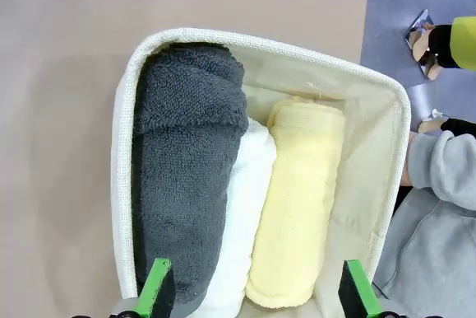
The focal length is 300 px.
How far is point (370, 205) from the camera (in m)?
0.271
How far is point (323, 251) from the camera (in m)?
0.296
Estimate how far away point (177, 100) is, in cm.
15.5
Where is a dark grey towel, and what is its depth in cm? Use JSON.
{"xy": [185, 170], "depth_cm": 17.0}
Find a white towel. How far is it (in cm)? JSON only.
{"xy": [234, 237], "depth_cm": 25.9}
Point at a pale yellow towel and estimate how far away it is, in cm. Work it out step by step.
Position in the image: (291, 203)
Endpoints: (282, 307), (309, 101)
Apparent span = sqrt((309 - 282)^2 + (307 - 101)^2) = 208 px
Actual span: about 20.3 cm
Distance from the camera = focal length * actual span / apparent span = 300 * 20.3 / 208 = 29.3 cm
